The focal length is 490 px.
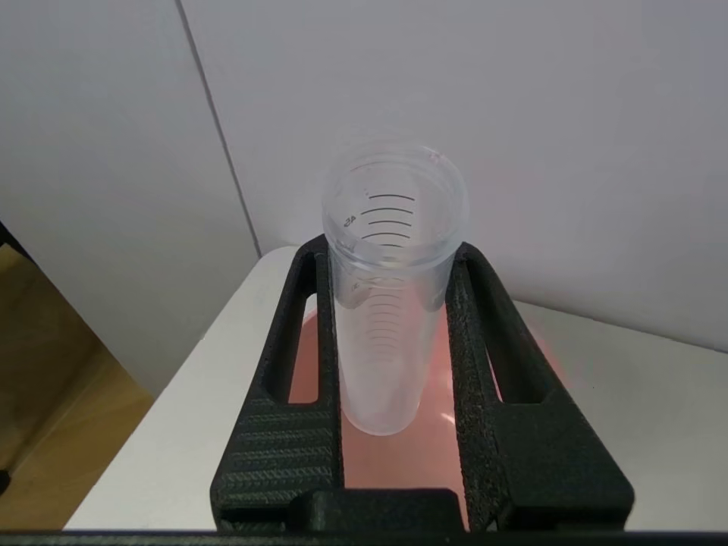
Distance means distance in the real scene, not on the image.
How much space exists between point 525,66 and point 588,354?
0.645ft

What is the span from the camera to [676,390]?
31.4 cm

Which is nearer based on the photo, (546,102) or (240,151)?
(546,102)

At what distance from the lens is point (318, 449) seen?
0.072 metres

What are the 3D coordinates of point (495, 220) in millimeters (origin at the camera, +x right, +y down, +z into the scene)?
(85, -35, 323)

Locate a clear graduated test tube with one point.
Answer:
[388,334]

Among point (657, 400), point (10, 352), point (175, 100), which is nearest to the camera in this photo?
point (657, 400)

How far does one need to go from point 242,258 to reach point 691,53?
1.218 feet

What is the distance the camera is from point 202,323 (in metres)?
0.623

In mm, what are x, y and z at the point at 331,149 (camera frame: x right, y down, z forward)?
(-23, -83, 327)

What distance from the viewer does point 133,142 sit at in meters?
0.392

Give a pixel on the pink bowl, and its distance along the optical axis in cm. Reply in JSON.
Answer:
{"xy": [396, 462], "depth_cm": 28.9}

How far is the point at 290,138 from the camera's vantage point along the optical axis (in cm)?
33.2

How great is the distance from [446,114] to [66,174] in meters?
0.389

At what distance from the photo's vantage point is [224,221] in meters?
0.433

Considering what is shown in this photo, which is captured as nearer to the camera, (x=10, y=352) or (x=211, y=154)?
(x=211, y=154)

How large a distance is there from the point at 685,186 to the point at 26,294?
172.5 centimetres

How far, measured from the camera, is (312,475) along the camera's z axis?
69 mm

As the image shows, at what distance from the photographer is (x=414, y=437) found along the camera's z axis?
29.6cm
